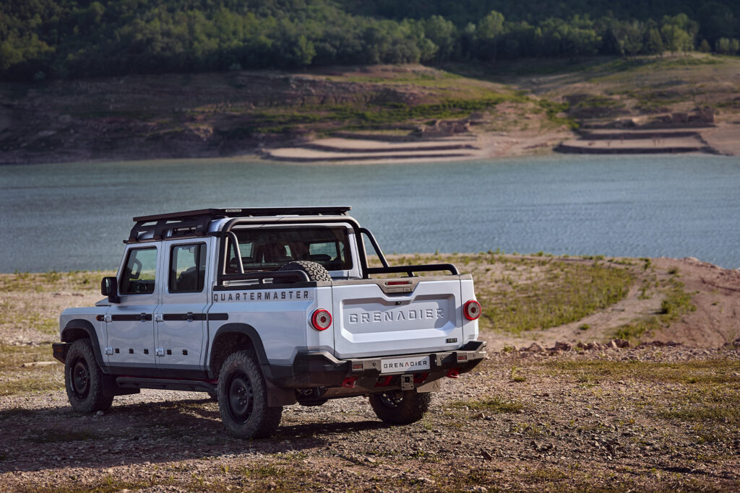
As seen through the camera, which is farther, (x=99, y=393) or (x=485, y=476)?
(x=99, y=393)

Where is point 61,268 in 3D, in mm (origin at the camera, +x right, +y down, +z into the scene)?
(-14341, 1042, 43844)

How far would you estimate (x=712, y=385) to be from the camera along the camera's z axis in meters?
11.6

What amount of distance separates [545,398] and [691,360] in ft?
14.9

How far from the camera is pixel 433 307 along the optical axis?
9344mm

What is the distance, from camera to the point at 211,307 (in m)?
9.44

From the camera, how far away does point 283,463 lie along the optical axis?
27.7 feet

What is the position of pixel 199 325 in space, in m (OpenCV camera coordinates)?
(-1.75, 0.80, 9.62)

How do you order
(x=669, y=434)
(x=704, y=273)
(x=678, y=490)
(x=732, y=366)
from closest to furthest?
(x=678, y=490) < (x=669, y=434) < (x=732, y=366) < (x=704, y=273)

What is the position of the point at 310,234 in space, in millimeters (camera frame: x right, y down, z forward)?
(-661, -128, 10445)

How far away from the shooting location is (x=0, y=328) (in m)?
21.0

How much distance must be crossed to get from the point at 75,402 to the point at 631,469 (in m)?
6.86

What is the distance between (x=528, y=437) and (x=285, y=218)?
134 inches

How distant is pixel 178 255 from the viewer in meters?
10.1

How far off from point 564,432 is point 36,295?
21.0 meters

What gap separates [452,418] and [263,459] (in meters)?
2.59

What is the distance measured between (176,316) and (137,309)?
0.87 m

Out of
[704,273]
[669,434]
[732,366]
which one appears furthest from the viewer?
[704,273]

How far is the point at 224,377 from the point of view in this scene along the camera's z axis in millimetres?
9352

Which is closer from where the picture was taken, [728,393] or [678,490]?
[678,490]

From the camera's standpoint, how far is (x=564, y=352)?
654 inches

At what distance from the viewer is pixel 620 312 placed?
23.5 meters

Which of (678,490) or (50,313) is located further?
(50,313)
